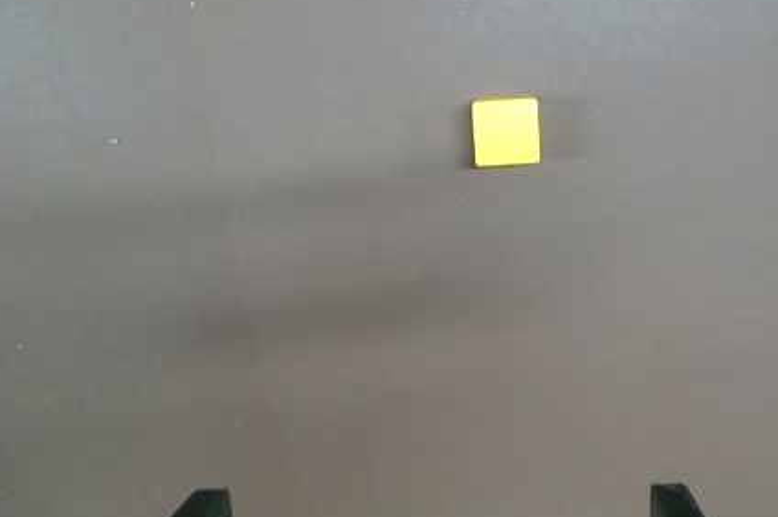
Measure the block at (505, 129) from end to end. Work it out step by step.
Real span ~ 5.2 cm
Endpoints: (504, 100), (508, 166)
Span in the image = sqrt((508 - 504)**2 + (166 - 100)**2) = 66 px
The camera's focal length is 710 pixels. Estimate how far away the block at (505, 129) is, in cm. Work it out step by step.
Depth = focal length * real span / span in the image = 710 * 5.2 / 66 = 55.9 cm
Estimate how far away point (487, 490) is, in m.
0.67
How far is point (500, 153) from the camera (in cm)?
56.9
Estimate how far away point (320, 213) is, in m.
0.61
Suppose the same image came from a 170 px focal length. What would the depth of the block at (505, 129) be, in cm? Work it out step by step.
Depth = focal length * real span / span in the image = 170 * 5.2 / 66 = 13.4 cm
